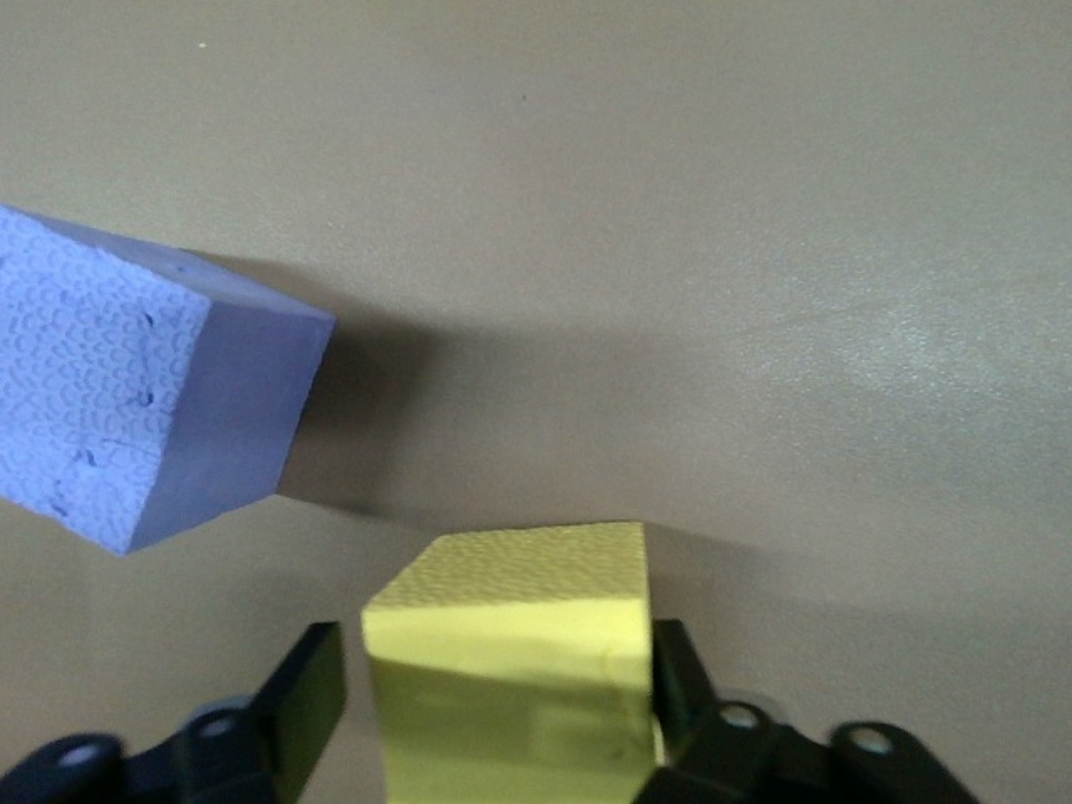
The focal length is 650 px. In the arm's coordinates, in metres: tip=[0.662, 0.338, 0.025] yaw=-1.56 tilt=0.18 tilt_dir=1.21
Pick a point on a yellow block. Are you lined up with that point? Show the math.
Yellow block: pixel (520, 662)
Spot straight below the gripper: (497, 640)
Offset right in the image ≈ 0.012 m
Offset up in the image ≈ 0.011 m, ignoring height (the point only appears below the landing spot because of the viewpoint)
Image right, in the arm's axes = (cos(yaw), sin(yaw)) = (cos(-1.56), sin(-1.56)) = (0.011, -1.000)
Image up, in the arm's axes = (-sin(yaw), cos(yaw)) = (1.000, 0.011)
Move = offset right × image right + offset up × image up = 0.012 × (0.011, -1.000) + 0.011 × (1.000, 0.011) = (0.011, -0.012) m
New position = tip + move = (0.662, 0.338) + (0.011, -0.012) = (0.673, 0.326) m
Length of the move = √(0.011² + (-0.012)²) = 0.016 m
Lined up (within 0.02 m)? 0.016 < 0.02, so yes
